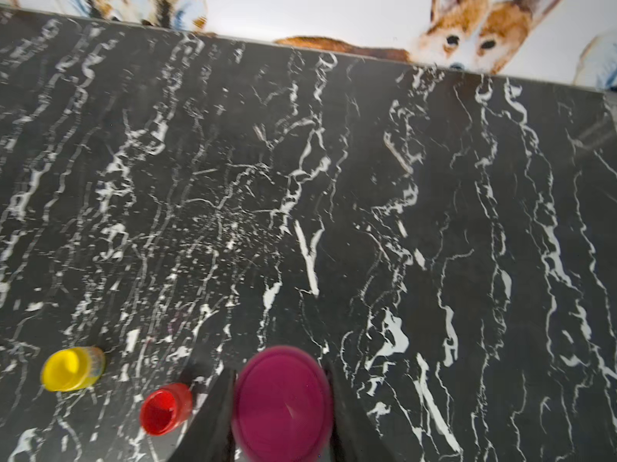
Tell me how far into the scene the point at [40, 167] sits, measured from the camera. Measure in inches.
I'd say 11.5 inches.
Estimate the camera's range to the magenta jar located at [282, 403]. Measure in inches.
The depth is 3.1 inches.
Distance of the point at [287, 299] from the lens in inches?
It's roughly 10.3 inches from the lens.
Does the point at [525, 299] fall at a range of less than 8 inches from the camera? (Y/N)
N
